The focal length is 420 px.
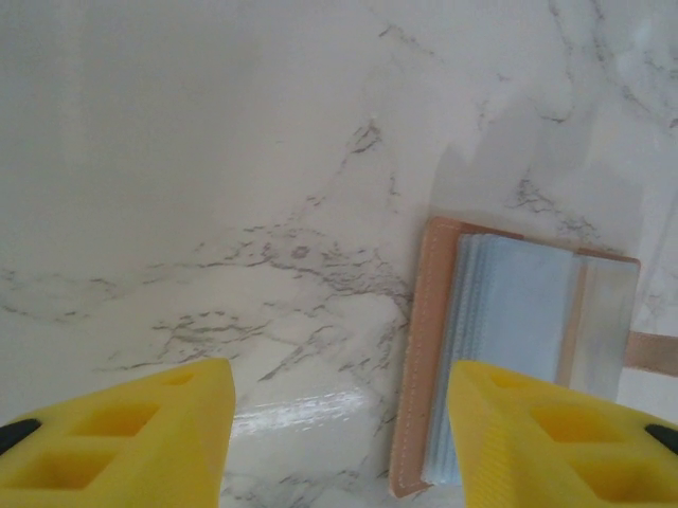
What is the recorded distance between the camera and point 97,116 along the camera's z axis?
0.329 ft

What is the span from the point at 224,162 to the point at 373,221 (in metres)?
0.054

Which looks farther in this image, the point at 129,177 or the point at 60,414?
the point at 129,177

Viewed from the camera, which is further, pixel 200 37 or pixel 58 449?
pixel 200 37

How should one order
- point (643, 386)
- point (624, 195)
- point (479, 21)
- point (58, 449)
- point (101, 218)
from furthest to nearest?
point (643, 386), point (624, 195), point (479, 21), point (101, 218), point (58, 449)

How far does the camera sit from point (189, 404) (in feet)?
0.230

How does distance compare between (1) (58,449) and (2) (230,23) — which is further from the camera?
(2) (230,23)

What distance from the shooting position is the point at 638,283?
241mm

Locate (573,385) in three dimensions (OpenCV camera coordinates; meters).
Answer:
(0.112, 0.063, 0.195)

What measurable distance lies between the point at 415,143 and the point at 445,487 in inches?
5.64

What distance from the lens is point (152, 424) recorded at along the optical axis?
2.52 inches

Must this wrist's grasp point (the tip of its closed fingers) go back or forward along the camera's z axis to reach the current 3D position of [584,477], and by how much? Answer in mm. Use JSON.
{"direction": "back", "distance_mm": 38}

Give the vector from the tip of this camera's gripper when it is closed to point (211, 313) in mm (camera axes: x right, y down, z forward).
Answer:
(-37, -12, 24)

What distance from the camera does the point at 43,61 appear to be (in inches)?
3.71

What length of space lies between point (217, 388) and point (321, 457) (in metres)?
0.076

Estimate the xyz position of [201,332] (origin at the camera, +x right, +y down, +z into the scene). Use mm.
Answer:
(-39, 23, 118)

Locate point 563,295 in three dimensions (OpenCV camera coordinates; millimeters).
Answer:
(97, 19, 177)

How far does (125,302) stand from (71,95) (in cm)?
5.2

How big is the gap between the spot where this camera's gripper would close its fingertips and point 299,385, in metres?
0.045

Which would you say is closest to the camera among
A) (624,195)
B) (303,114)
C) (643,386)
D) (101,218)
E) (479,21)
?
(101,218)

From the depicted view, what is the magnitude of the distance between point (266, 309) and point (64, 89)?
0.252 ft

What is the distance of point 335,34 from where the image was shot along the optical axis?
130 mm

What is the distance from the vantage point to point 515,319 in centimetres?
16.2

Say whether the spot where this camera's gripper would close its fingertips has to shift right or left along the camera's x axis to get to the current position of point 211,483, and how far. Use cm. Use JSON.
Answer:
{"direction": "left", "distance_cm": 2.6}

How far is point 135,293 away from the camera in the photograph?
0.108m

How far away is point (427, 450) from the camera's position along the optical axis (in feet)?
0.504

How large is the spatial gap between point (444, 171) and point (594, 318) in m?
0.112
